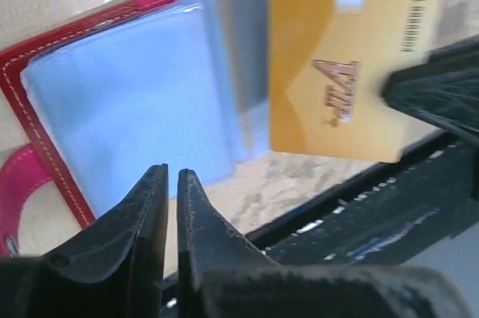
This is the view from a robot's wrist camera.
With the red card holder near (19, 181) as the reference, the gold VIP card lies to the right in the picture.
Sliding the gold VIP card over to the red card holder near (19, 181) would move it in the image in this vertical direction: down.
